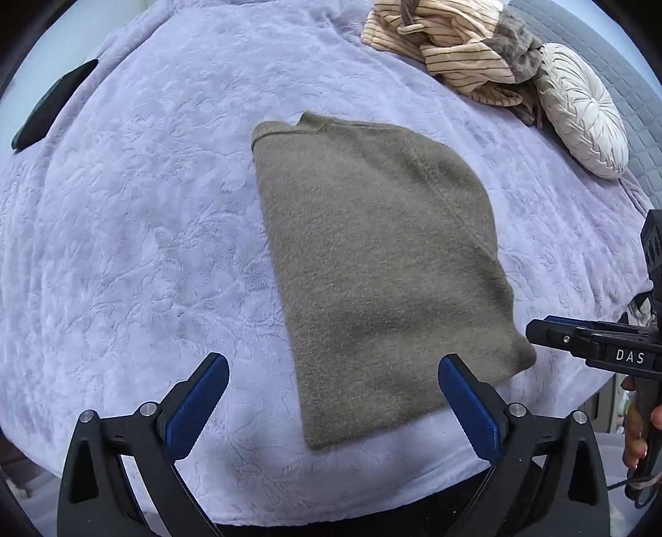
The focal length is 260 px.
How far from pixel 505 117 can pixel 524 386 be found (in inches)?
18.64

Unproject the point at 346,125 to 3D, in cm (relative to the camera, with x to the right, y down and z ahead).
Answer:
(1.3, -14.2, 20.5)

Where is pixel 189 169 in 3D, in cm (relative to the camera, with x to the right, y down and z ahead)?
(-14.3, -10.9, 20.8)

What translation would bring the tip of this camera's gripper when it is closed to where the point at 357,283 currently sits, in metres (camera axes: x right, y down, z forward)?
(0.016, -0.032, 0.036)

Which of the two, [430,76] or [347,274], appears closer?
[347,274]

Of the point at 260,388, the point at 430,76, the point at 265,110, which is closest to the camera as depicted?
the point at 260,388

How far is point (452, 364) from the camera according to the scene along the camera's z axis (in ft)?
0.311

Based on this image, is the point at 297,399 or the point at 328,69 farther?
the point at 328,69

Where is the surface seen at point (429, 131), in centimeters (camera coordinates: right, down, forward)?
(12.6, -19.3, 27.7)

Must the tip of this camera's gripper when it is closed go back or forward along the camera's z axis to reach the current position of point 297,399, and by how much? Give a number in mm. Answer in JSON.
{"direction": "forward", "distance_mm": 34}

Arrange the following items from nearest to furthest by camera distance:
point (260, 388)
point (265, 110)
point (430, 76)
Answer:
point (260, 388) → point (265, 110) → point (430, 76)

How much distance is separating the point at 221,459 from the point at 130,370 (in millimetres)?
102

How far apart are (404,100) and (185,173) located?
0.305 m

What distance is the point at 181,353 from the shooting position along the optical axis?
16.2cm

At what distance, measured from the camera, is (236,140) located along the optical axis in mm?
225

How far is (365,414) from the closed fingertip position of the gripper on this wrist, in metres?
0.065

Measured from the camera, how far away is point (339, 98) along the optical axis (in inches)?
10.55

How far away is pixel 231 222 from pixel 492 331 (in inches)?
9.31

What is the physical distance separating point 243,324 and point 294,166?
12.5 centimetres

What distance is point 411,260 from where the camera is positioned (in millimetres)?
171

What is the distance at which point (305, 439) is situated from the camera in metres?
0.153

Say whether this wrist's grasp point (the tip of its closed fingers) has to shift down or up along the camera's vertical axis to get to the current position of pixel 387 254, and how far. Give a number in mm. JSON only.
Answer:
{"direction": "up", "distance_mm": 51}

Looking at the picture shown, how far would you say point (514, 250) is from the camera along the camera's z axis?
9.44 inches

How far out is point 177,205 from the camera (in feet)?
0.643

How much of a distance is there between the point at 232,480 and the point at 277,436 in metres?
0.057

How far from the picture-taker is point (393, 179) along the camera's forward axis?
191mm
